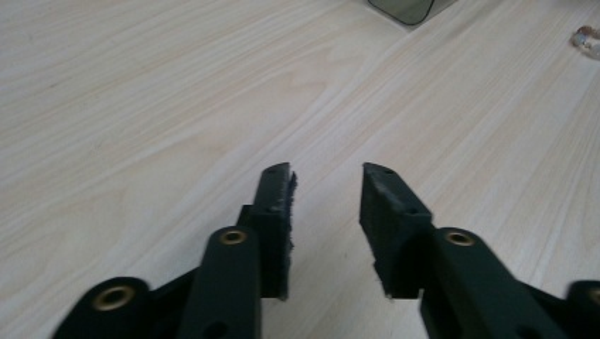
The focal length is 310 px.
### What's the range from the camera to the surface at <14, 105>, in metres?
0.175

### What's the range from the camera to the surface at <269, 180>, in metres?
0.094

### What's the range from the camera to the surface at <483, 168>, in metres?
0.175

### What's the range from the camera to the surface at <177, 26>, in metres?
0.224

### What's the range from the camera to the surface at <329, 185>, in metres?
0.162

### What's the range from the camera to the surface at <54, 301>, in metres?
0.125

